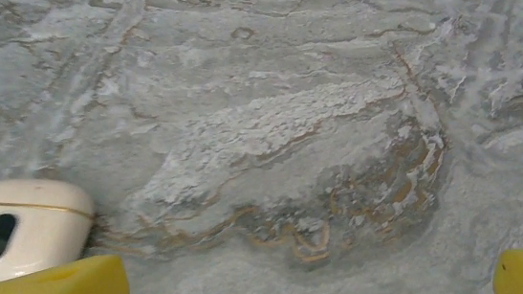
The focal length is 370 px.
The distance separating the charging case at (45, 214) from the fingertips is 13.1 cm.
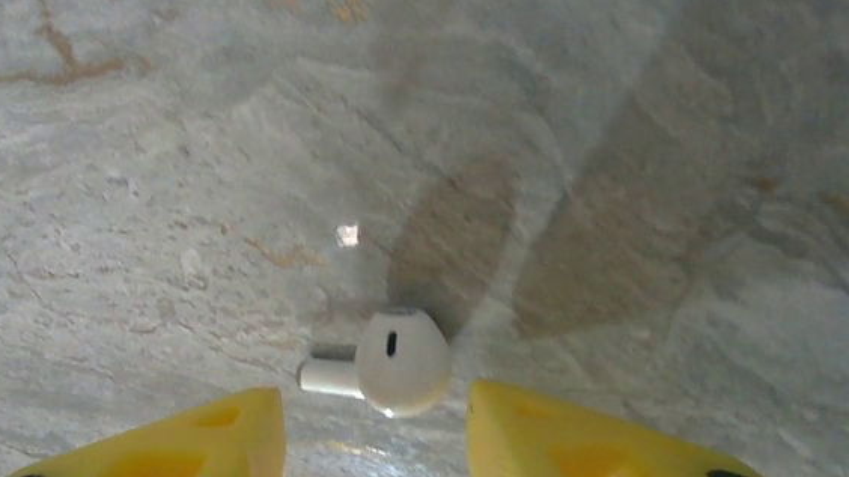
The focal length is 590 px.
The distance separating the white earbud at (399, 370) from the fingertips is 0.9 cm.
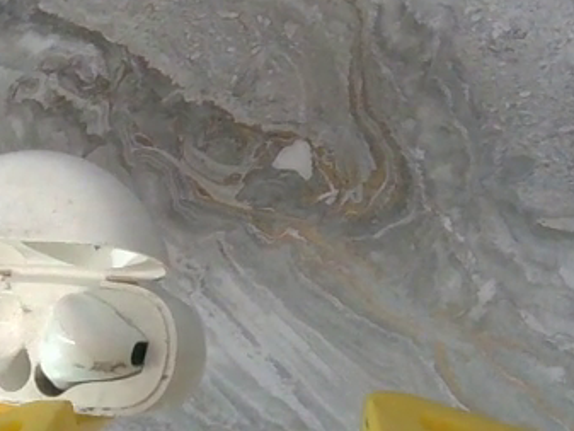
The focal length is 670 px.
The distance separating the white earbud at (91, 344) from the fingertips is 2.3 cm.
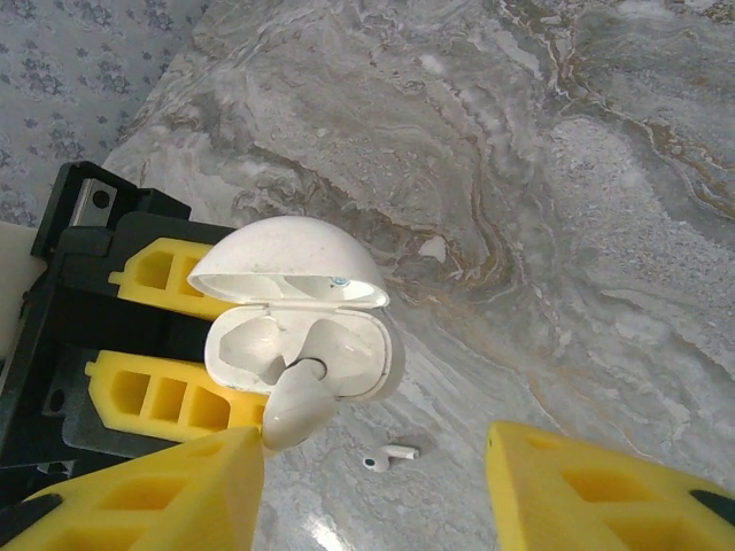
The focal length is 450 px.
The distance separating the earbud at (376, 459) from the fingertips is 18.5 cm.
